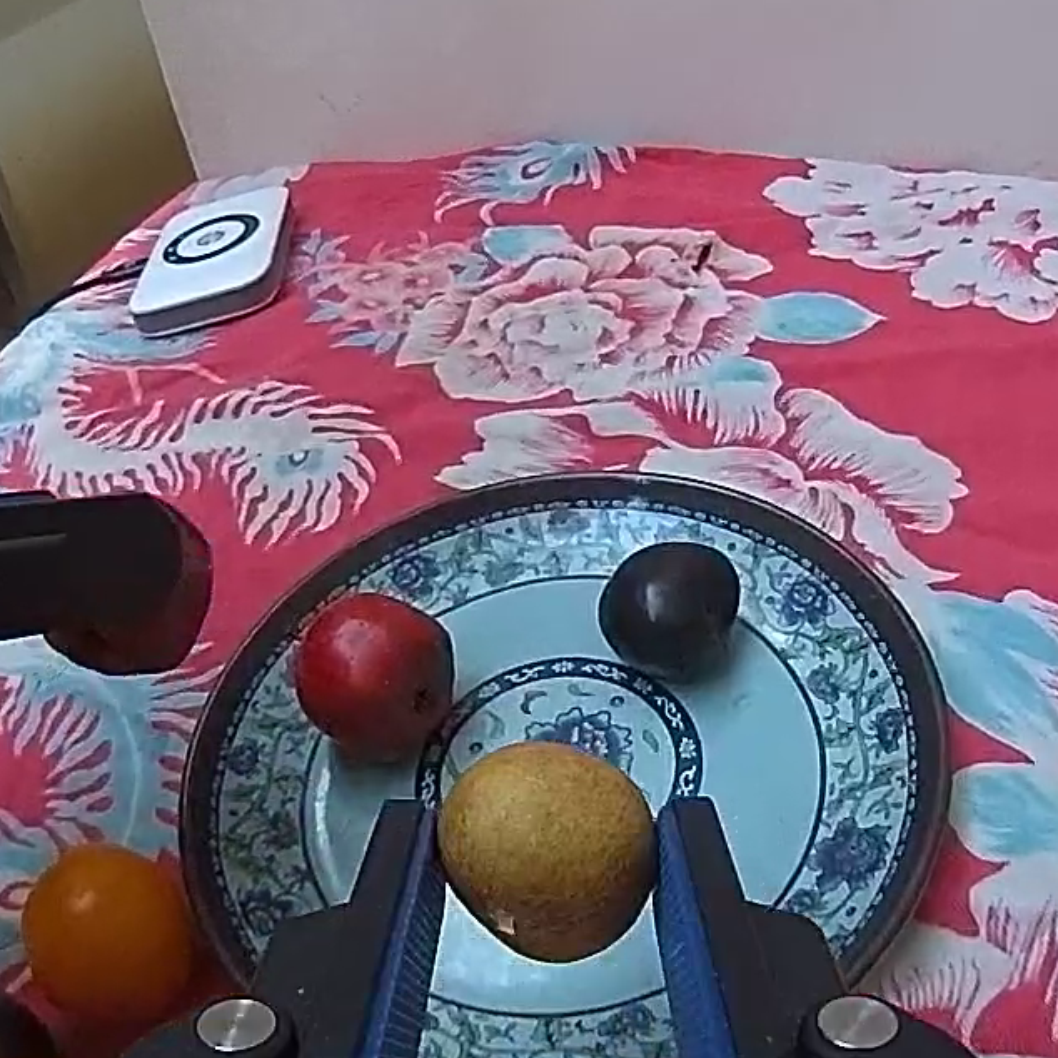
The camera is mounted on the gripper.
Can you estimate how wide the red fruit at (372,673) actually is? around 3.2 centimetres
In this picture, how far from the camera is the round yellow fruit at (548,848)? around 11.3 centimetres
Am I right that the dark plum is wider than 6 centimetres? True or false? false
